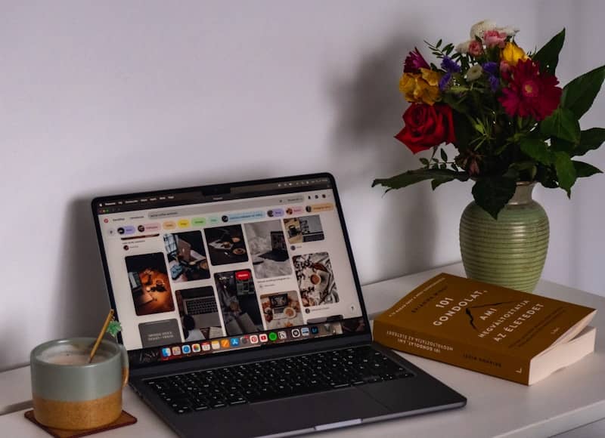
the laptop screen bezel or the ceramic mug nearer to camera
A: the ceramic mug
B: the laptop screen bezel
-> A
What's the real length of the laptop screen bezel, longest dimension?
A: 0.15 meters
B: 0.32 meters
-> B
Grasp planning: width of the ceramic mug?
A: 0.09 meters
B: 0.18 meters
C: 0.37 meters
D: 0.04 meters
-> A
